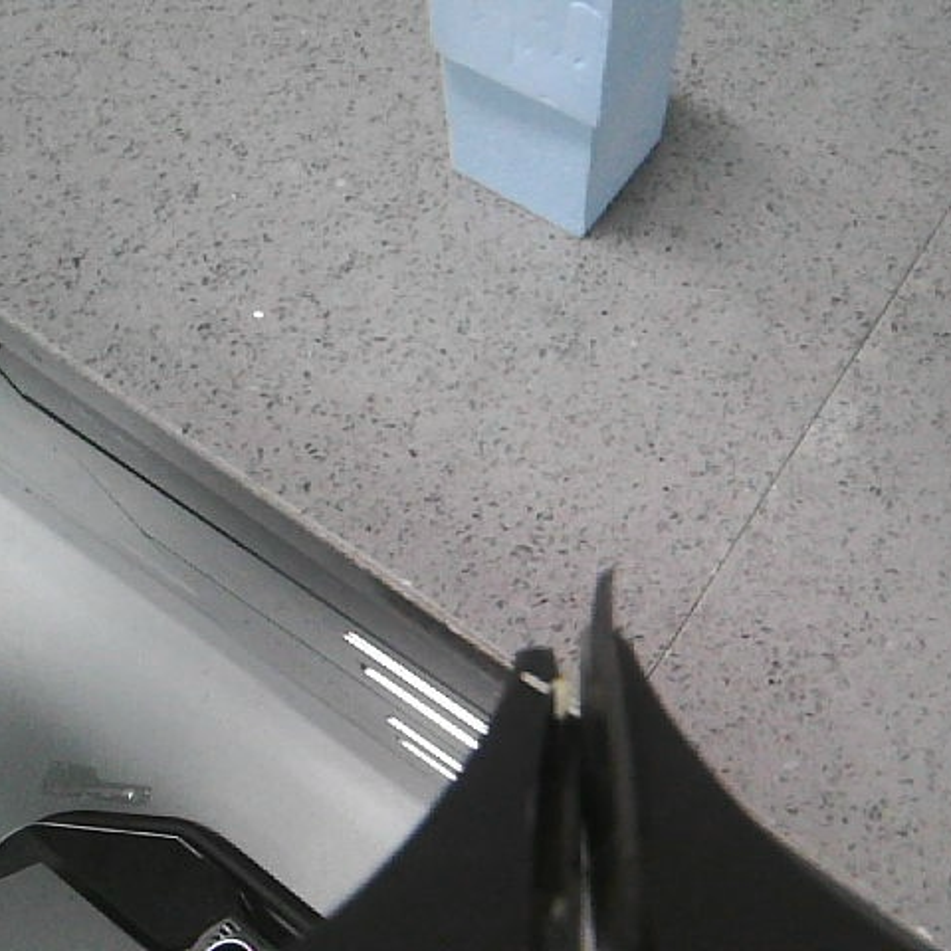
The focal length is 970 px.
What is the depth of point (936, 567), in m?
0.310
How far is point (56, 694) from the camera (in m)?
1.098
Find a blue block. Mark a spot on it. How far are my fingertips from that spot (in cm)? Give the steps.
Where the fingertips would meet: pixel (583, 720), depth ≈ 11.7 cm
Blue block: pixel (557, 84), depth ≈ 29.9 cm
Forward = object depth - fingertip depth = 29.9 - 11.7 = 18.2 cm
Right of the fingertips ≈ -0.3 cm
Down from the fingertips ≈ -14.4 cm
Distance = √(forward² + right² + down²) = √(18.2² + (-0.3)² + (-14.4)²) = 23.2 cm
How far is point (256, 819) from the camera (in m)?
1.054
